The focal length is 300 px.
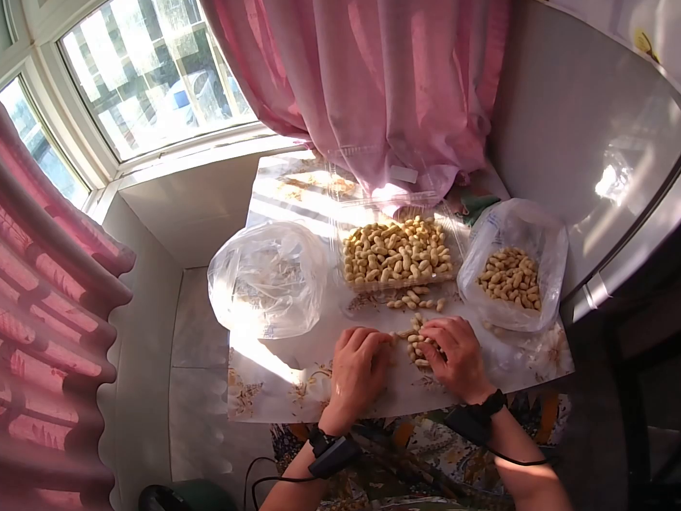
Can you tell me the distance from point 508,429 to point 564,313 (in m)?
0.259

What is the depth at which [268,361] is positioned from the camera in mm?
453

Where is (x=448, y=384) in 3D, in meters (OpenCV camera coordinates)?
(0.150, 0.183, 0.369)

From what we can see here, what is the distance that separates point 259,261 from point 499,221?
0.436 metres

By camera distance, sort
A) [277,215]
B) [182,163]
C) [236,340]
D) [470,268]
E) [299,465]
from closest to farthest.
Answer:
[299,465] < [470,268] < [236,340] < [277,215] < [182,163]

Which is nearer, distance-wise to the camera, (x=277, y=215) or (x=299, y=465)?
(x=299, y=465)

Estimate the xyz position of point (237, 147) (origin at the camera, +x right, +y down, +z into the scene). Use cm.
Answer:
(-31.3, -32.1, 80.8)

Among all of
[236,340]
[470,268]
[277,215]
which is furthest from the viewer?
[277,215]

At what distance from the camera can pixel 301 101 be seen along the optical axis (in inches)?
22.84

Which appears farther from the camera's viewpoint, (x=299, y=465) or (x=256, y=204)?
(x=256, y=204)

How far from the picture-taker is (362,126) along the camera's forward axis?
620 millimetres

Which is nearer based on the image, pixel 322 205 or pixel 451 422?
pixel 451 422

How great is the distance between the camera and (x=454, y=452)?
463 mm

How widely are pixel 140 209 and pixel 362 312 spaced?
0.893 meters

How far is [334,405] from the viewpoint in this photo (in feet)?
1.225

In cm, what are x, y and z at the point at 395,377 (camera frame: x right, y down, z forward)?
(8.2, 18.7, 41.9)

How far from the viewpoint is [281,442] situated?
472 millimetres

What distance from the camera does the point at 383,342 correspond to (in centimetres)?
42.7

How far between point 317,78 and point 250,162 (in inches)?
14.61

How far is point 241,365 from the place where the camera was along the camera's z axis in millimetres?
453

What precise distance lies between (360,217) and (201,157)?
0.543 meters

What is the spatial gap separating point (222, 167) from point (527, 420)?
0.994 meters

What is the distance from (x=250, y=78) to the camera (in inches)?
22.82
